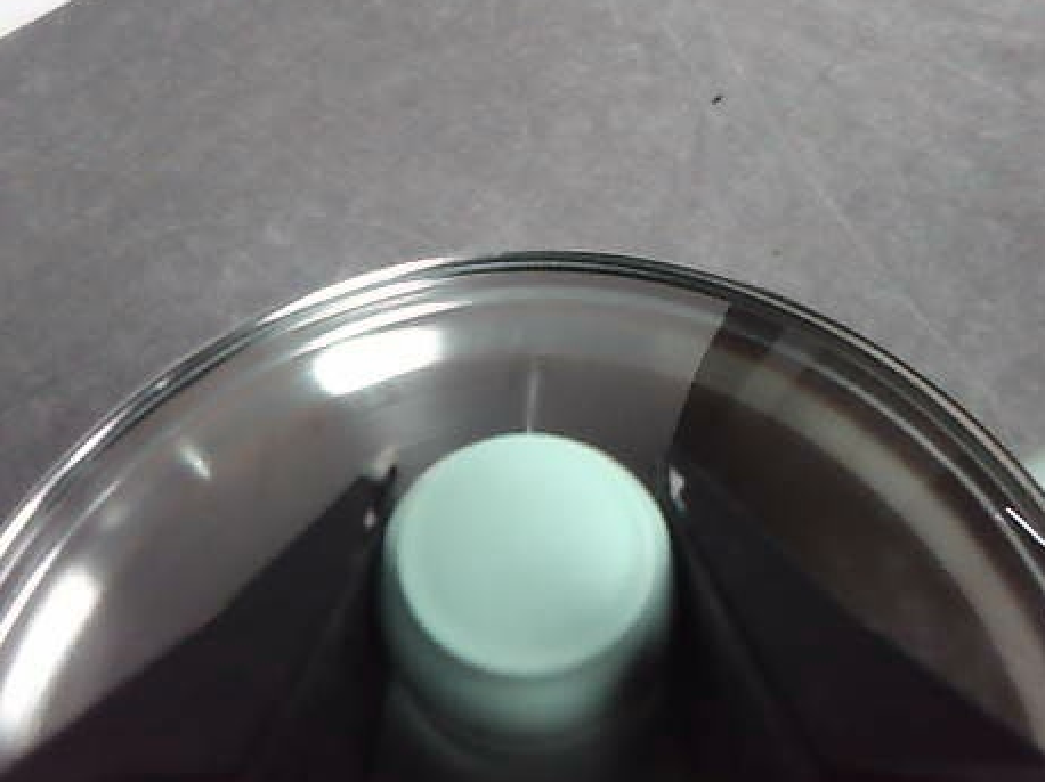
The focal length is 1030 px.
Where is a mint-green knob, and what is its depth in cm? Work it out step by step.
Location: (525, 552)
Edges: (525, 434), (525, 735)
Apparent span = 735 - 434 = 301 px
Physical span ≈ 2.9 cm
Distance from the camera = focal length × physical span / apparent span = 1030 × 2.9 / 301 = 9.9 cm
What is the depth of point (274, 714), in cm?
7.5
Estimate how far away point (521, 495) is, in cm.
10.6
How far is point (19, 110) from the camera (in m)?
0.441
